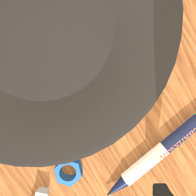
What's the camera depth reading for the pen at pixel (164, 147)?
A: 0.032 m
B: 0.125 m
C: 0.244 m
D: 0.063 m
B
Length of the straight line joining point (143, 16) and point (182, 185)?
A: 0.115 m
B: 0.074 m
A
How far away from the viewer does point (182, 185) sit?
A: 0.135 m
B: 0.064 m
A
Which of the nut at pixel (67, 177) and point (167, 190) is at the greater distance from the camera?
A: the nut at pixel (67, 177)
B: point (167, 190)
A
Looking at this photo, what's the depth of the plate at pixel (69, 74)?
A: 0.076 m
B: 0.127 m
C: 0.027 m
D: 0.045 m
B
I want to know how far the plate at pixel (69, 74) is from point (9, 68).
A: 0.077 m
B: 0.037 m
B
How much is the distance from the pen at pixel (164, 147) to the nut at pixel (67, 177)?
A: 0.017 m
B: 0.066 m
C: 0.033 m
B
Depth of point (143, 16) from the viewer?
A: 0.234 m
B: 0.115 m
B
